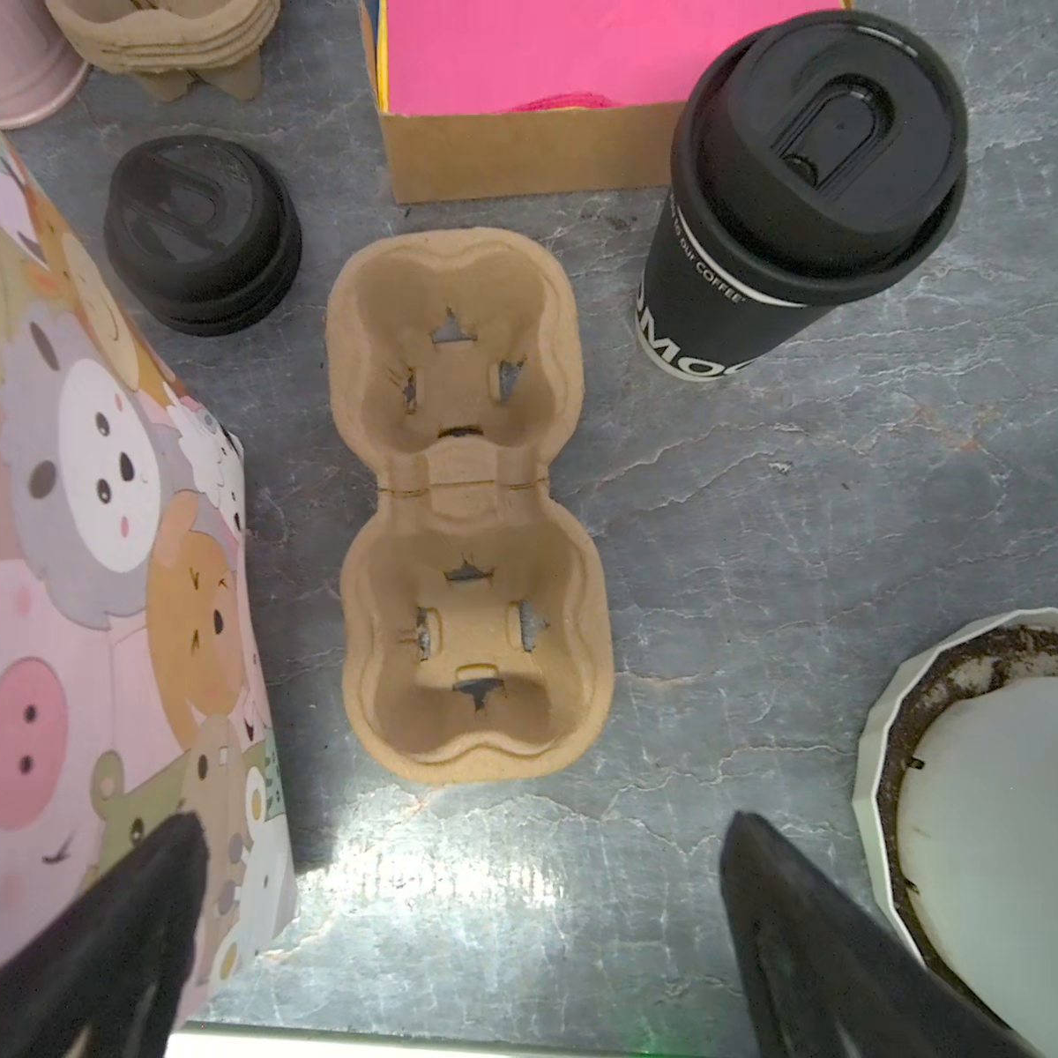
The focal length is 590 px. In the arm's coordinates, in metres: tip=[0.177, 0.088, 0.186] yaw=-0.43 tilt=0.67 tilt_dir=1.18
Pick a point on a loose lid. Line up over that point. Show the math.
Loose lid: at (203, 235)
Spot straight below the gripper: (470, 734)
Error right in the image ≈ -0.125 m
Error up in the image ≈ 0.205 m
Image right, in the arm's axes = (cos(yaw), sin(yaw)) = (cos(-0.43), sin(-0.43)) = (0.909, -0.417)
Image up, in the arm's axes = (-sin(yaw), cos(yaw)) = (0.417, 0.909)
Move = error right · image right + error up · image up = -0.125 · (0.909, -0.417) + 0.205 · (0.417, 0.909) = (-0.028, 0.238) m
Goal = tip + move = (0.177, 0.088) + (-0.028, 0.238) = (0.149, 0.326) m
Distance to move = √((-0.028)² + 0.238²) = 0.240 m
Lined up to begin with (within 0.02 m)? 0.240 ≥ 0.02, so no
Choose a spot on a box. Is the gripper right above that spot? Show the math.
Box: at (520, 156)
Spot straight below the gripper: (470, 734)
Error right in the image ≈ 0.023 m
Error up in the image ≈ 0.243 m
Image right, in the arm's axes = (cos(yaw), sin(yaw)) = (cos(-0.43), sin(-0.43)) = (0.909, -0.417)
Image up, in the arm's axes = (-sin(yaw), cos(yaw)) = (0.417, 0.909)
Move = error right · image right + error up · image up = 0.023 · (0.909, -0.417) + 0.243 · (0.417, 0.909) = (0.122, 0.211) m
Goal = tip + move = (0.177, 0.088) + (0.122, 0.211) = (0.299, 0.299) m
Distance to move = √(0.122² + 0.211²) = 0.244 m
Lined up (within 0.02 m)? 0.244 ≥ 0.02, so no
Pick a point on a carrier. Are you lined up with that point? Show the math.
Carrier: at (467, 548)
Spot straight below the gripper: (470, 734)
Error right in the image ≈ -0.001 m
Error up in the image ≈ 0.070 m
Image right, in the arm's axes = (cos(yaw), sin(yaw)) = (cos(-0.43), sin(-0.43)) = (0.909, -0.417)
Image up, in the arm's axes = (-sin(yaw), cos(yaw)) = (0.417, 0.909)
Move = error right · image right + error up · image up = -0.001 · (0.909, -0.417) + 0.070 · (0.417, 0.909) = (0.028, 0.064) m
Goal = tip + move = (0.177, 0.088) + (0.028, 0.064) = (0.205, 0.152) m
Distance to move = √(0.028² + 0.064²) = 0.070 m
Lined up (within 0.02 m)? 0.070 ≥ 0.02, so no
